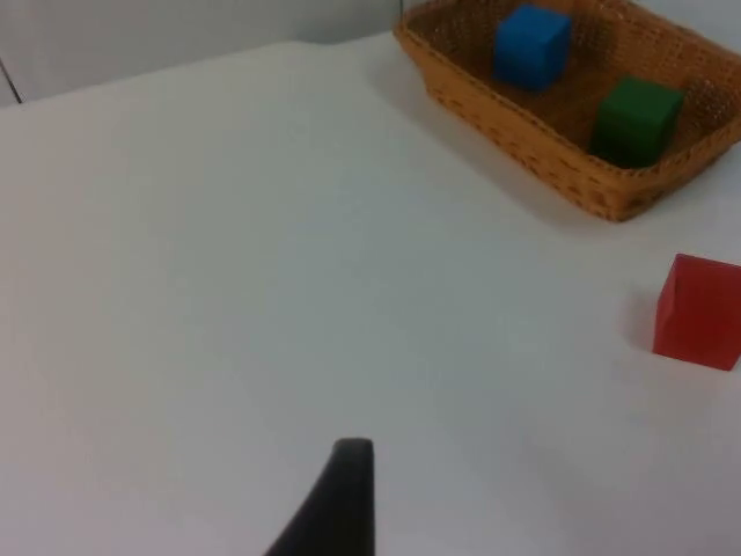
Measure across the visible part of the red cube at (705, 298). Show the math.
Physical size ~ 6.7 cm
Endpoints: (692, 362), (713, 261)
Apparent size = sqrt((713 - 692)**2 + (362 - 261)**2) = 103 px
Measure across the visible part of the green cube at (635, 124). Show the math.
Physical size ~ 6.3 cm
Endpoints: (597, 112), (671, 135)
Apparent size = sqrt((671 - 597)**2 + (135 - 112)**2) = 77 px
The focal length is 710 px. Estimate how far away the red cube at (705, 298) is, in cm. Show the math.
Depth = focal length * physical size / apparent size = 710 * 6.7 / 103 = 46.2 cm
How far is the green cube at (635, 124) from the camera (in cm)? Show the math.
Depth = focal length * physical size / apparent size = 710 * 6.3 / 77 = 58.1 cm
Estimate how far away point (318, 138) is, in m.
0.635
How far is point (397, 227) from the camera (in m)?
0.559
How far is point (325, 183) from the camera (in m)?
0.596
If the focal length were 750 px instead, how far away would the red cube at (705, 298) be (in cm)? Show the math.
Depth = focal length * physical size / apparent size = 750 * 6.7 / 103 = 48.8 cm
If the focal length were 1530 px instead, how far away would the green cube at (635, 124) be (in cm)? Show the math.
Depth = focal length * physical size / apparent size = 1530 * 6.3 / 77 = 125.2 cm
